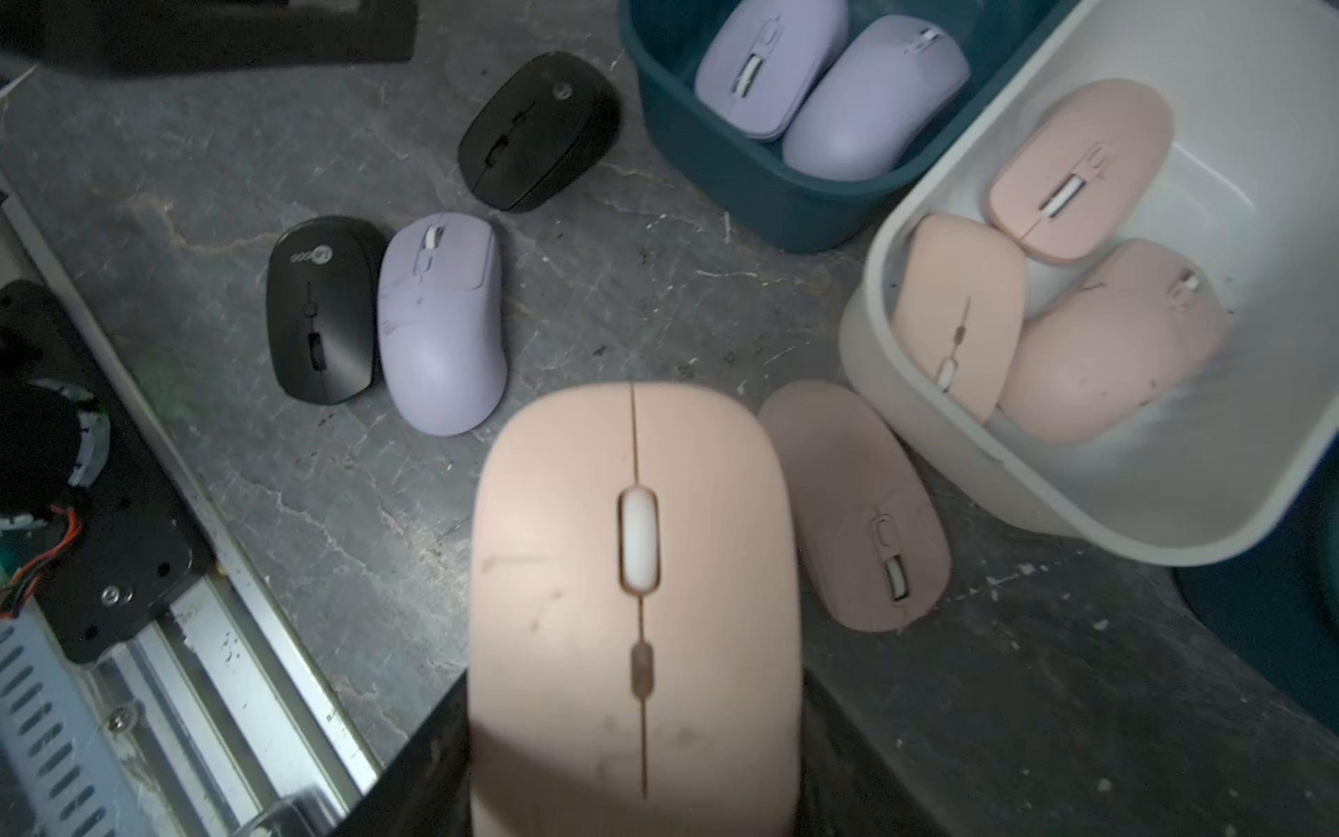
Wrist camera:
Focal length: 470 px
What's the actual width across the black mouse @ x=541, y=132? 6.0 cm
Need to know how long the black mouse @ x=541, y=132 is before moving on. 9.1 cm
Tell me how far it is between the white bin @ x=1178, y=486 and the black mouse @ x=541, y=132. 33.0 cm
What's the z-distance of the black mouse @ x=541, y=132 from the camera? 24.5 cm
